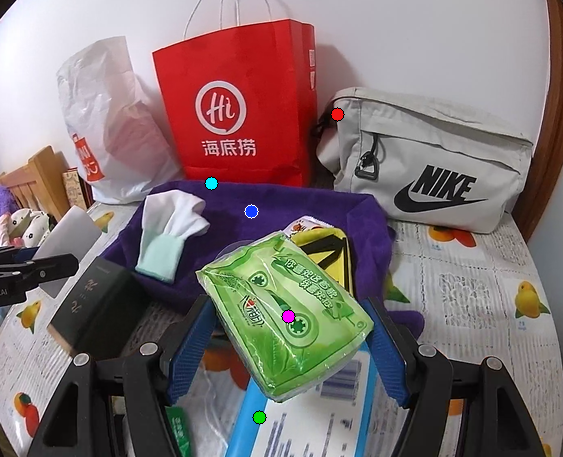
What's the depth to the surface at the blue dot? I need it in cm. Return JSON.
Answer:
{"answer_cm": 37.7}
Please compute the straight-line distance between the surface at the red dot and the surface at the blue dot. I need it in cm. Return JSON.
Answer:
{"answer_cm": 18.9}
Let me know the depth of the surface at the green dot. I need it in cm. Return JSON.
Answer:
{"answer_cm": 12.8}
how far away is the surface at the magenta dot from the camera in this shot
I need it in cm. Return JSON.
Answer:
{"answer_cm": 9.8}
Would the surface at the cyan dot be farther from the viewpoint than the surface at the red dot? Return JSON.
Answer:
{"answer": true}
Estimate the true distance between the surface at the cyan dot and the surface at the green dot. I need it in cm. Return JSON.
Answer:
{"answer_cm": 34.2}
